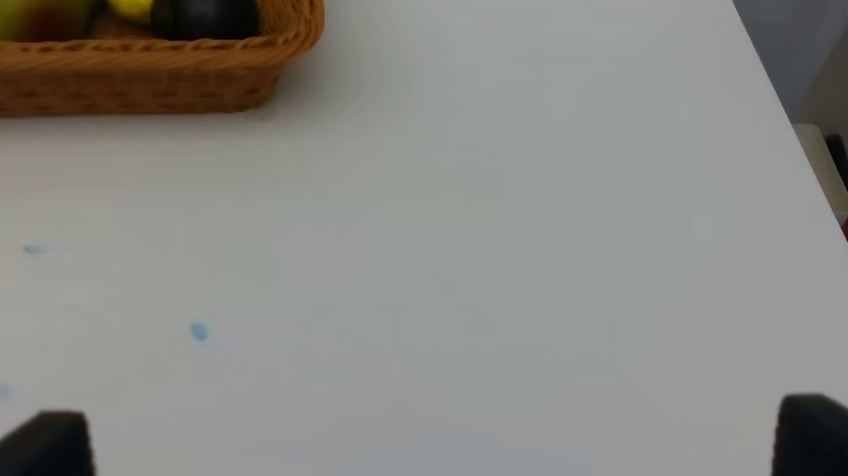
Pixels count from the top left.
Query: How far forward, along the gripper's axis, is the tan basket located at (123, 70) from the tips of the jaws?
[A] 97 cm [B] 23 cm [C] 38 cm [D] 60 cm
Result: [C]
Query: Quick one: lateral offset from the jaws to the tan basket?
[A] right 15 cm [B] left 15 cm
Result: [B]
